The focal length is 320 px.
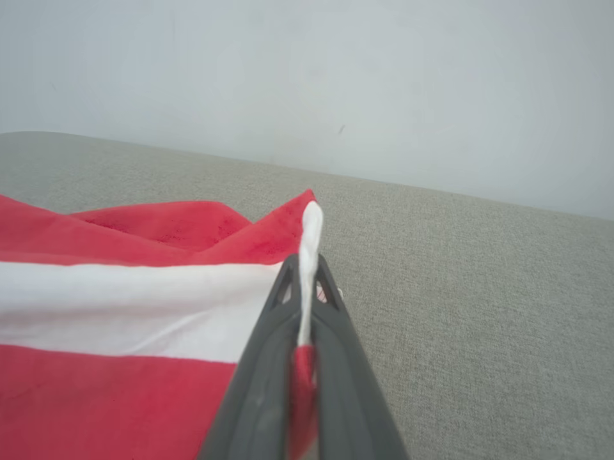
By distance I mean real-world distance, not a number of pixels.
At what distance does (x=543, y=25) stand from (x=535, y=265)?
0.290 m

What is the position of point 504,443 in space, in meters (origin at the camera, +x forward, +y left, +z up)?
(0.134, -0.093, -0.101)

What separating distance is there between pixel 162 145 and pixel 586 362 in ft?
2.152

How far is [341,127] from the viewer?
0.477 metres

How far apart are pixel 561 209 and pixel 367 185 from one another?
31.0 centimetres

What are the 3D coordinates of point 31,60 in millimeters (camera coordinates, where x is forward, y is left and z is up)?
(590, 513, 317)

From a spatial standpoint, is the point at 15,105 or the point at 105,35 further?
the point at 15,105

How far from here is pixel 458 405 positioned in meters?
0.148

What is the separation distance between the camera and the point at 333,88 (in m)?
0.453

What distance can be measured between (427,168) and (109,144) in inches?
17.59

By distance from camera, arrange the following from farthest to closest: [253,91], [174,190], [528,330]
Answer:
1. [253,91]
2. [174,190]
3. [528,330]

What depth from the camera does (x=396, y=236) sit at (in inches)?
10.06

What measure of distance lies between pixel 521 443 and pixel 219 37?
1.804 ft

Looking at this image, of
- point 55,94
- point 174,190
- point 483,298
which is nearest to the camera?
point 483,298

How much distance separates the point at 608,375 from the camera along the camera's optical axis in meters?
0.159

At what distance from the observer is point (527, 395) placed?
0.151 m

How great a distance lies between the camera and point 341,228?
0.263 metres

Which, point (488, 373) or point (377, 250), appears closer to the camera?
point (488, 373)

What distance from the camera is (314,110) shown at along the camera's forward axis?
47.7 cm

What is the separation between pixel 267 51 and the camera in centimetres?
45.5

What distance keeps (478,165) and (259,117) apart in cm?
33.6

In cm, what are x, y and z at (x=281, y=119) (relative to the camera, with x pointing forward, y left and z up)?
(50.0, 4.0, 17.2)

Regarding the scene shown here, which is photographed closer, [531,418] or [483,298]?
[531,418]
